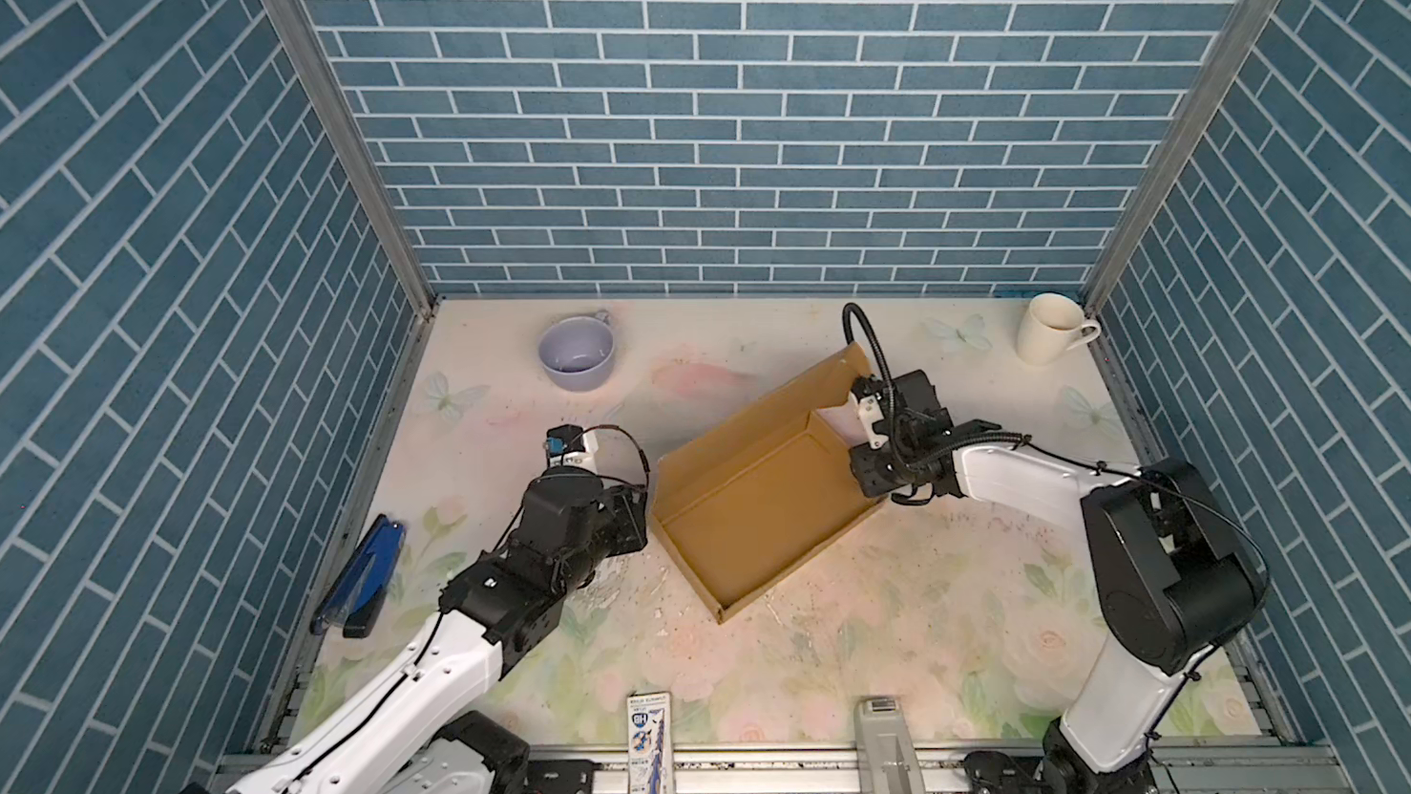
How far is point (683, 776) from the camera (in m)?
0.78
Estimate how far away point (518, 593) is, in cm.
58.4
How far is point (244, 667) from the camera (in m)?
0.81
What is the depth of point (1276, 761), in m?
0.80
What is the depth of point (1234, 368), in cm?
93.1
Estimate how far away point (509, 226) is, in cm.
116.8
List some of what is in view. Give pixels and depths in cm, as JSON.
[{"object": "white ceramic mug", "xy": [1054, 325], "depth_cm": 108.4}, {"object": "blue stapler", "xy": [353, 603], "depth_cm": 87.3}]
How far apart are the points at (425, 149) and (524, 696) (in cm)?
77.7
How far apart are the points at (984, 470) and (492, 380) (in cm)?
78.1
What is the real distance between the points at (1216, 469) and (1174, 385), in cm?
14.6
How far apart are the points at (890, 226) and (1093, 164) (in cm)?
31.4
